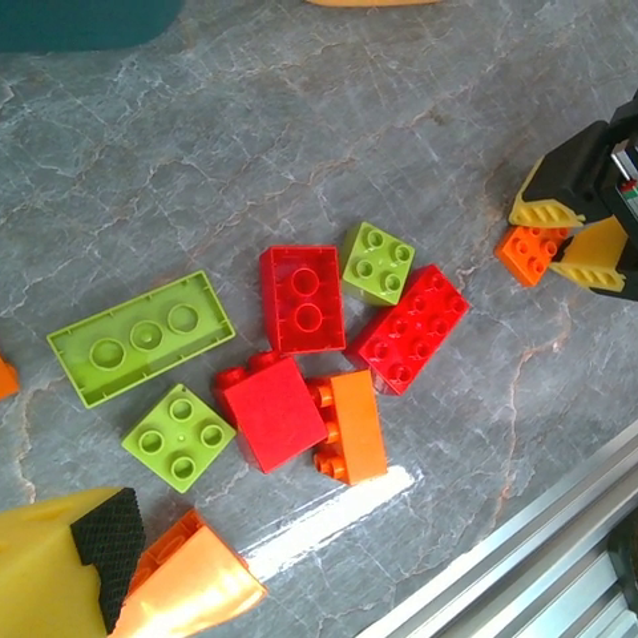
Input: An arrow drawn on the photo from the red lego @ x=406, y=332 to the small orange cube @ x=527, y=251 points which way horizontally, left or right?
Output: Right
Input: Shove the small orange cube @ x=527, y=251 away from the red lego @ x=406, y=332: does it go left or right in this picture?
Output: Right
